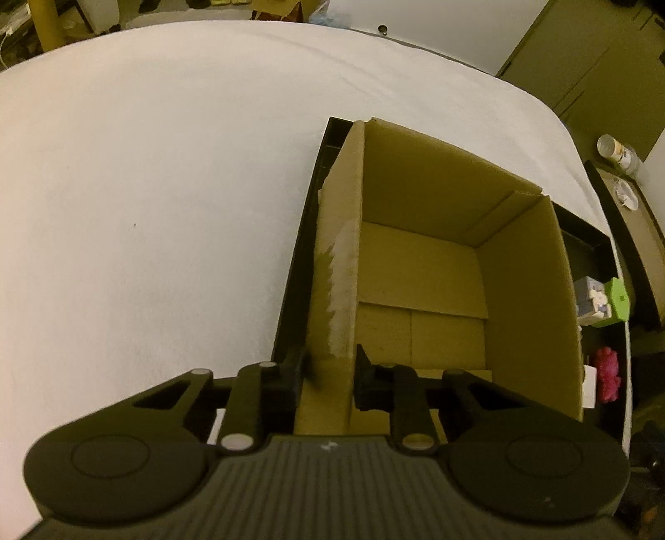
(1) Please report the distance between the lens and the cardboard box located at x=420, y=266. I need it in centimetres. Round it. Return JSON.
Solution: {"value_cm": 23}
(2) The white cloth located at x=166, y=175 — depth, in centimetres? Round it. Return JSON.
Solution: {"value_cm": 24}
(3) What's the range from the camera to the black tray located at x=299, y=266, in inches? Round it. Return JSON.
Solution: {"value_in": 9}
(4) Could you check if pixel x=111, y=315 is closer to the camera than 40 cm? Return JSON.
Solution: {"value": true}
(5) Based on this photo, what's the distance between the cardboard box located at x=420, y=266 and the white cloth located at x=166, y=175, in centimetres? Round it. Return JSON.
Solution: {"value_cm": 23}
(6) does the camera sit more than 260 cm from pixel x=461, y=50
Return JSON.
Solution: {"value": false}
